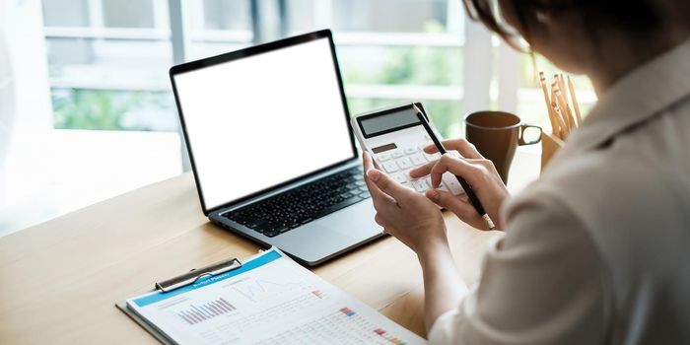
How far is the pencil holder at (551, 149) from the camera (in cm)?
125.6
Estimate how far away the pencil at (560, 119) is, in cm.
124.2
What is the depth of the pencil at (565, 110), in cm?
124.3
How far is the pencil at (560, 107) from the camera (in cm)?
124.6
